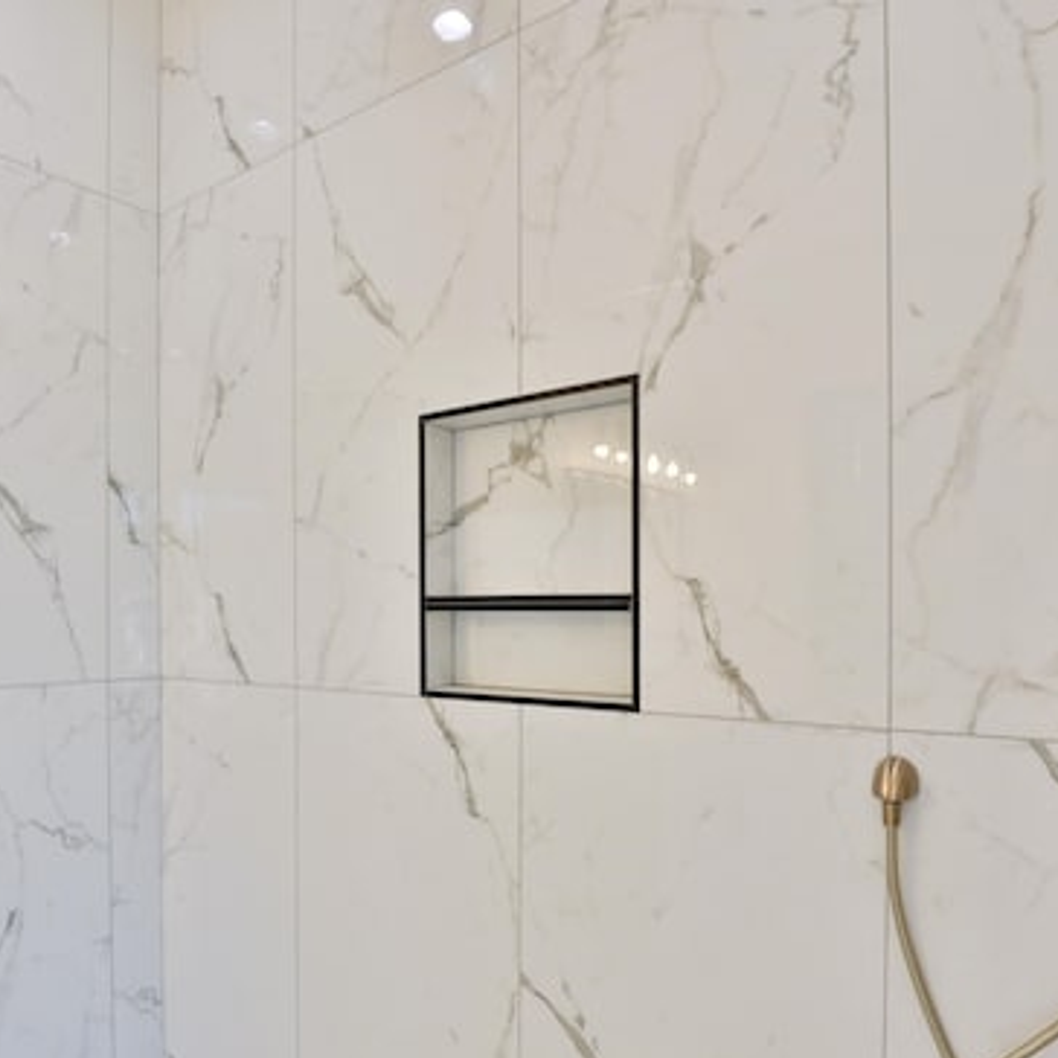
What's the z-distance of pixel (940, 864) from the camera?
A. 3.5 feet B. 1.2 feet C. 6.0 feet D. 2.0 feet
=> A
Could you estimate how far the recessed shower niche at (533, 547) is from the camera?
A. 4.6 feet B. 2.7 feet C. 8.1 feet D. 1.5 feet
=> A
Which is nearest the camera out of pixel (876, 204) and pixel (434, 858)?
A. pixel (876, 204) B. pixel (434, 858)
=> A
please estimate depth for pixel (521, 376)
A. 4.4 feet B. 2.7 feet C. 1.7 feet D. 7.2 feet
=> A
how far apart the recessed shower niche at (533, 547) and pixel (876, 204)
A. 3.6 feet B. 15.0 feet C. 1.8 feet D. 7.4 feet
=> C
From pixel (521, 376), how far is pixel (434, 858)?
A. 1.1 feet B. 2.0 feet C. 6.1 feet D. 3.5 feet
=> B
